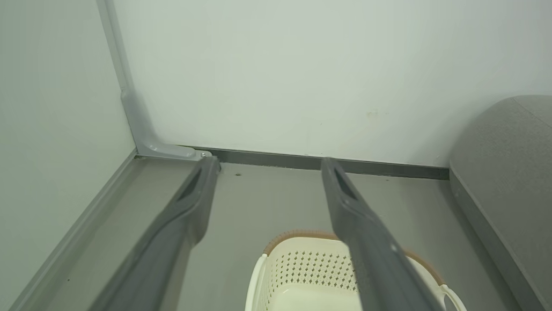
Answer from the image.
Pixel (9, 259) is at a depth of 39.0 cm.
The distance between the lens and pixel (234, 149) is 81.0 cm.
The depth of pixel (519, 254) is 49.0 cm.
